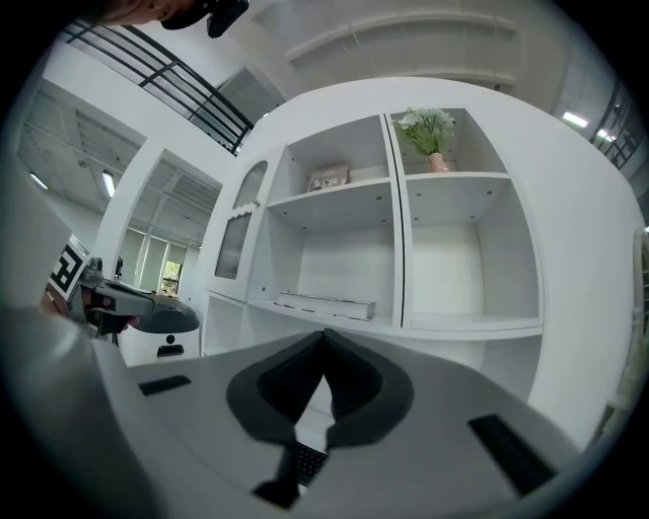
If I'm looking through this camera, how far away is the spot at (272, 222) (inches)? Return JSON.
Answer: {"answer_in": 19.8}
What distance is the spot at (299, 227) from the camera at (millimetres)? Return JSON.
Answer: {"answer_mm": 620}
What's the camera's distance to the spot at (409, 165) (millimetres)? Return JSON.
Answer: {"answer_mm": 512}
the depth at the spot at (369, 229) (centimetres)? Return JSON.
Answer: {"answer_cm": 55.0}
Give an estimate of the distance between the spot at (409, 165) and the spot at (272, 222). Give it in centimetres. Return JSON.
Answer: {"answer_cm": 57.4}
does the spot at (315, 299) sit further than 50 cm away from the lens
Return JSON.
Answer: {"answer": false}
